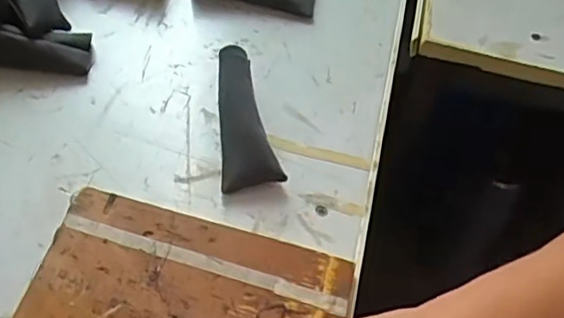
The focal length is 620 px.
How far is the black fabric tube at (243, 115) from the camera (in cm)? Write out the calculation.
Opposite edges: (223, 47), (255, 186)
Actual size ≈ 9.8 cm
Size in the image = √((255 − 223)² + (186 − 47)²) = 143 px
Distance = focal length × actual size ÷ size in the image = 620 × 9.8 ÷ 143 = 42.5 cm
